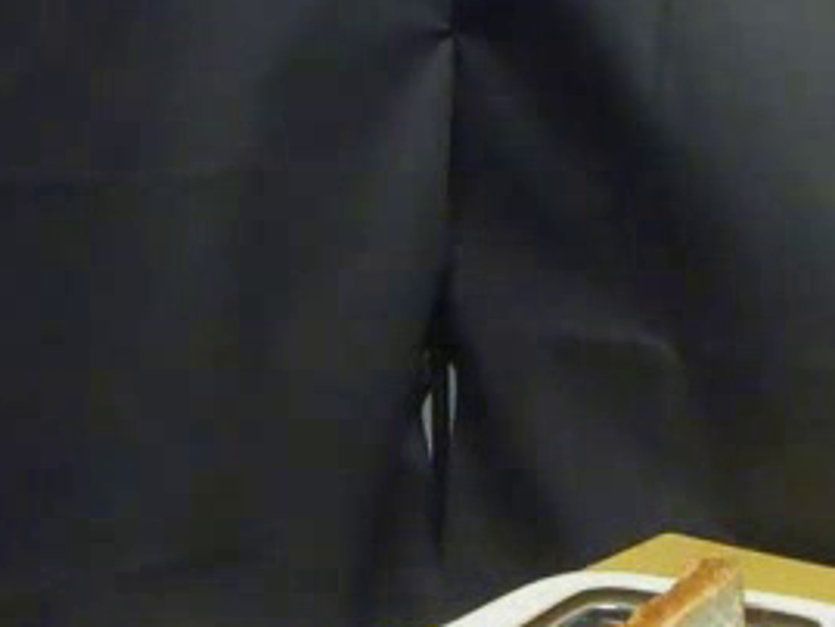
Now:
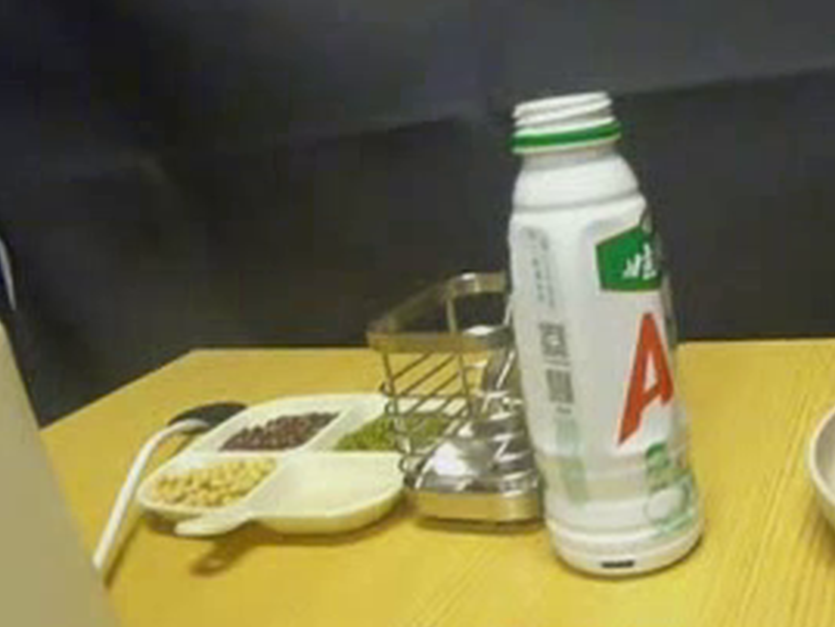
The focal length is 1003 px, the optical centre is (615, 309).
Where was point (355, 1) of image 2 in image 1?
out of view
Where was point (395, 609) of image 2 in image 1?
out of view
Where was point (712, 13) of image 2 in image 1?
out of view
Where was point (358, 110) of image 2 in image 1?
out of view
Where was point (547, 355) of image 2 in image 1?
out of view
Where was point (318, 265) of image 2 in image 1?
[831, 481]
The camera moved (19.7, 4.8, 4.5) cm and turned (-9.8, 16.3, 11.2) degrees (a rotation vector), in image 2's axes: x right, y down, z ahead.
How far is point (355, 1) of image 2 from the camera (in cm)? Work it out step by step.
In image 1: out of view, so can't triangulate
Depth by eye ≈ 70.7 cm
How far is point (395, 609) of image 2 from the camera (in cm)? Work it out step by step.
In image 1: out of view, so can't triangulate
Depth by eye ≈ 36.3 cm
